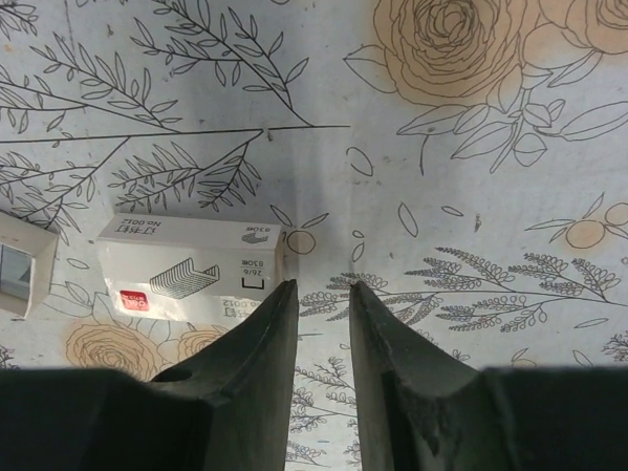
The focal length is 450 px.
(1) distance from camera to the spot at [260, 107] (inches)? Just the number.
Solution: 5.0
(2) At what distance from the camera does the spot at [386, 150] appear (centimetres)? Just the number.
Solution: 13.0
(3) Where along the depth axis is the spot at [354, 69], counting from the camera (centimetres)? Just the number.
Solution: 11.9
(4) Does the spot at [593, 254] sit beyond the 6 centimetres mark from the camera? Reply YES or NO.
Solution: YES.
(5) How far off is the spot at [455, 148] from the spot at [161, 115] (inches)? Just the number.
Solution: 3.3
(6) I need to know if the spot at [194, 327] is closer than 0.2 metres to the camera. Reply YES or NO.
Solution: YES.
